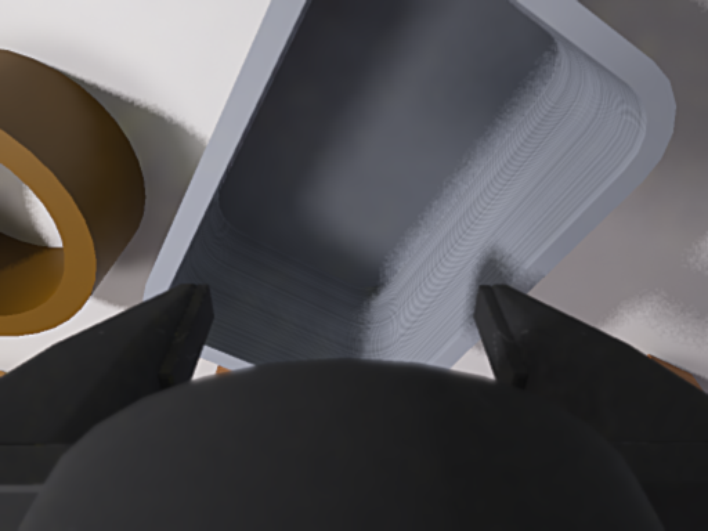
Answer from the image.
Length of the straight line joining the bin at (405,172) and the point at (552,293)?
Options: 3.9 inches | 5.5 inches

3.9 inches

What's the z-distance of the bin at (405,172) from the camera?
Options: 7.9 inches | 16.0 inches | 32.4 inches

7.9 inches

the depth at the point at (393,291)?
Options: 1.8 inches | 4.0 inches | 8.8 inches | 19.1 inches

8.8 inches

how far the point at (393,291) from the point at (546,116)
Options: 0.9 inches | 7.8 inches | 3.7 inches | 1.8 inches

3.7 inches

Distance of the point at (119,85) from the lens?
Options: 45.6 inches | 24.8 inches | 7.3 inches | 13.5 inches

7.3 inches

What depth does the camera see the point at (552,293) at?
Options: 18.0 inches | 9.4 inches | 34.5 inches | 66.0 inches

9.4 inches

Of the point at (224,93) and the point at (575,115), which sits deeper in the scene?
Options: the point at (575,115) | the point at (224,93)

the point at (224,93)

